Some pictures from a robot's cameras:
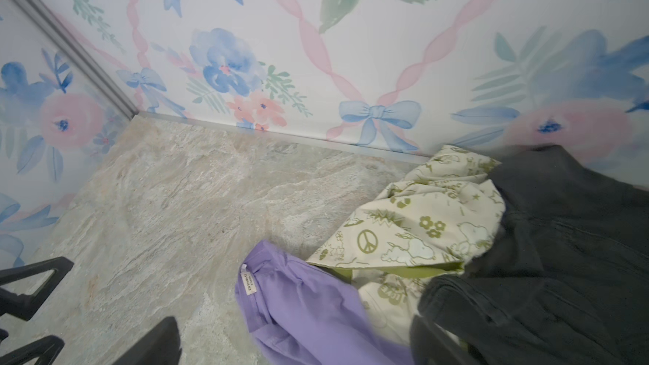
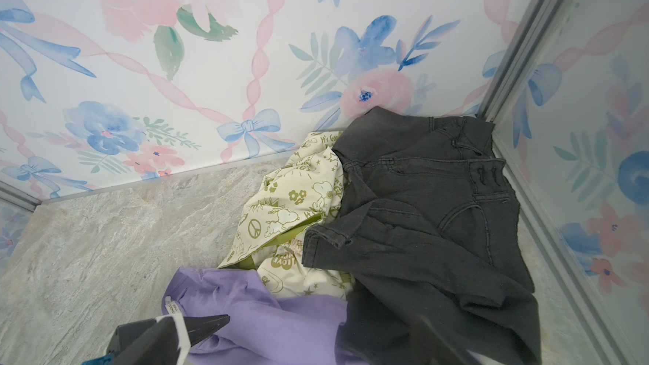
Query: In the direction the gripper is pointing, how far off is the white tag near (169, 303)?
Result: About 252 millimetres.
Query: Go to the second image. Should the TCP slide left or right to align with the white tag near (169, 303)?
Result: Left, no doubt.
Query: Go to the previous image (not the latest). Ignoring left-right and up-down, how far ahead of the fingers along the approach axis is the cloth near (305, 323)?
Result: Roughly 145 millimetres.
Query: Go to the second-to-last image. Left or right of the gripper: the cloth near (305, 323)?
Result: Right, that's it.
